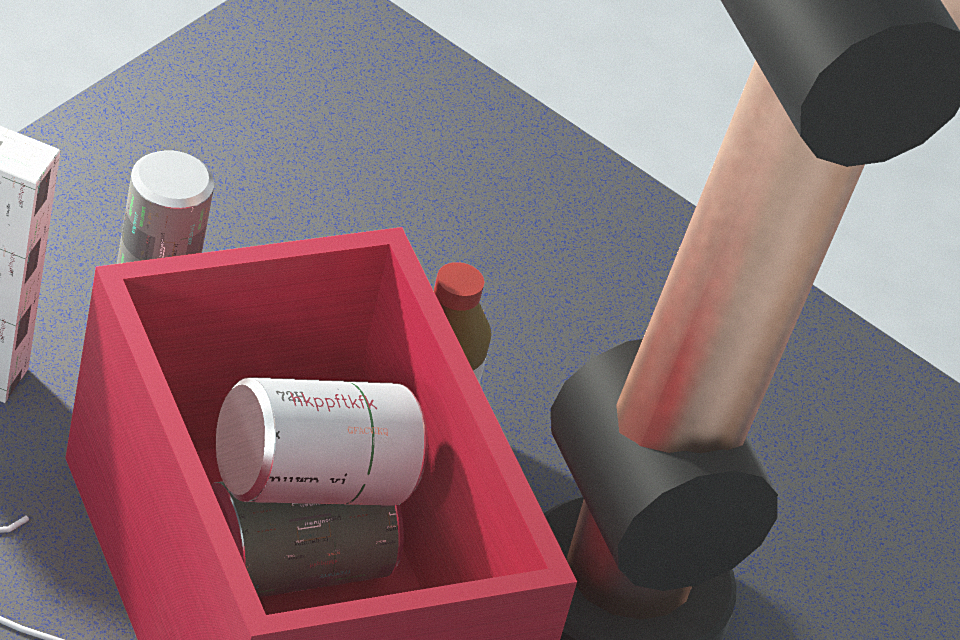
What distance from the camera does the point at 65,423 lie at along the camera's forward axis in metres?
2.614

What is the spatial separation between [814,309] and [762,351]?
1.441 feet

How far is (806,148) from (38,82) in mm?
1980

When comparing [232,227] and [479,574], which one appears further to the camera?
[232,227]

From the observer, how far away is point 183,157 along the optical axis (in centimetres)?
261.3

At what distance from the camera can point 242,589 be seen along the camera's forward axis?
2312 mm

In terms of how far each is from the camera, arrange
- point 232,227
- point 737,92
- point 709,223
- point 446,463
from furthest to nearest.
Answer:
1. point 737,92
2. point 232,227
3. point 446,463
4. point 709,223

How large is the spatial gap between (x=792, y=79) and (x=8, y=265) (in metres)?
0.568

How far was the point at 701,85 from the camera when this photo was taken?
4332 mm

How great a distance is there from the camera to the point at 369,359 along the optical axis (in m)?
2.597

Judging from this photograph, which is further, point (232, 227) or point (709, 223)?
point (232, 227)

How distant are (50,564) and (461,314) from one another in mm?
300

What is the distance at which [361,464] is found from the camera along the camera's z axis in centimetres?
244.3

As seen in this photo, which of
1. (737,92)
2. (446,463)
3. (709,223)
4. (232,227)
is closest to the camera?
(709,223)

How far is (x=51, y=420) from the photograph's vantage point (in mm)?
2614

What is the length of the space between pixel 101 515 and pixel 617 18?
1943 millimetres

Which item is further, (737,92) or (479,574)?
(737,92)

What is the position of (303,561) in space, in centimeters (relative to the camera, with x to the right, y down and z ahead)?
(-10.8, 14.7, 249.6)

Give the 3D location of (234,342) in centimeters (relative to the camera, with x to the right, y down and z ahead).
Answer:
(-15.3, 1.4, 255.1)

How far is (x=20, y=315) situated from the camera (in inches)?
101.17

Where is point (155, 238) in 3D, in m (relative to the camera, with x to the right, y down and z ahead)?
(-0.207, -0.052, 2.604)

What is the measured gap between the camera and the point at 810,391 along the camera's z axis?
275.9 cm

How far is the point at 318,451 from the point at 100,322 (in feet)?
0.539
